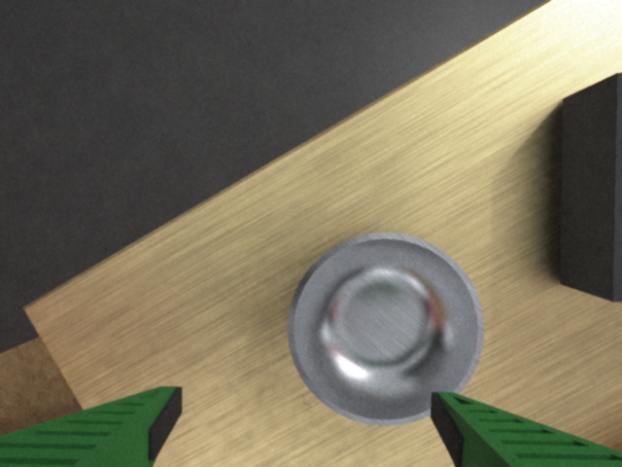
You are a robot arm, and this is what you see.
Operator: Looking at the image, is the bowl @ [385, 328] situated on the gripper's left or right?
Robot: Right
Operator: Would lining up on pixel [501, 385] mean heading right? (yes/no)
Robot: Yes
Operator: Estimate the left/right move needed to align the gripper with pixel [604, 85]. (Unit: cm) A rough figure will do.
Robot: Right: 13 centimetres
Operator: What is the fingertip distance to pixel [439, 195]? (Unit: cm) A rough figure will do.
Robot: 14 centimetres
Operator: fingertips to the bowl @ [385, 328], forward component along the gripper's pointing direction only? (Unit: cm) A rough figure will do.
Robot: 11 centimetres
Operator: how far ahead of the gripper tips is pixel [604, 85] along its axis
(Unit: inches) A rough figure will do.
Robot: 3 inches
